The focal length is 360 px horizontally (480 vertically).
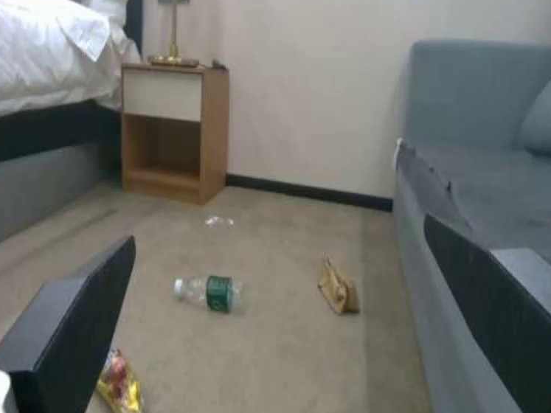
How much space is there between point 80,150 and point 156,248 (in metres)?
0.58

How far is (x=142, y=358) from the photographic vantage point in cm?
73.4

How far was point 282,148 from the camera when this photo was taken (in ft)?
5.88

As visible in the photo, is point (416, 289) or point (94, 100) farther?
point (94, 100)

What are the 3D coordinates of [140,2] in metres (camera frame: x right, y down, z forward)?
(-0.685, -0.777, 1.779)

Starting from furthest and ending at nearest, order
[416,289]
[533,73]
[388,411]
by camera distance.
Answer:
1. [533,73]
2. [416,289]
3. [388,411]

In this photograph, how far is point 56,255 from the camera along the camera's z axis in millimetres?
1059

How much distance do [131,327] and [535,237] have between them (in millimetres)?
757

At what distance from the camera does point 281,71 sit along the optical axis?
1.72 metres

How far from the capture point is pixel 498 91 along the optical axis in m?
1.39

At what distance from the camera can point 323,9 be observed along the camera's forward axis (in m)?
1.63

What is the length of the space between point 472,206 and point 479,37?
1.21 m

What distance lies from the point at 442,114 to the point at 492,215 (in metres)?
1.01

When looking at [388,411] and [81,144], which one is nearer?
[388,411]

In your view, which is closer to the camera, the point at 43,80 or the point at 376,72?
the point at 43,80

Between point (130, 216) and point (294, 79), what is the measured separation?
87.5cm

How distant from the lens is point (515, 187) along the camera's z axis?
0.72m

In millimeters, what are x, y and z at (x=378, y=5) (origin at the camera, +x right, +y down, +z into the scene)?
(440, -652, 1581)

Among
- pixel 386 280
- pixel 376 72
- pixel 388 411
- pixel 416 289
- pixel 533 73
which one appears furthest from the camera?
pixel 376 72

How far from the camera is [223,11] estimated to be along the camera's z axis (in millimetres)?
1724

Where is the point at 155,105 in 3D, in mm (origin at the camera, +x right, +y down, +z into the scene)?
(-517, -326, 1520)

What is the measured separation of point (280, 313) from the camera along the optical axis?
3.058ft

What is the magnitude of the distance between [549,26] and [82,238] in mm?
1846
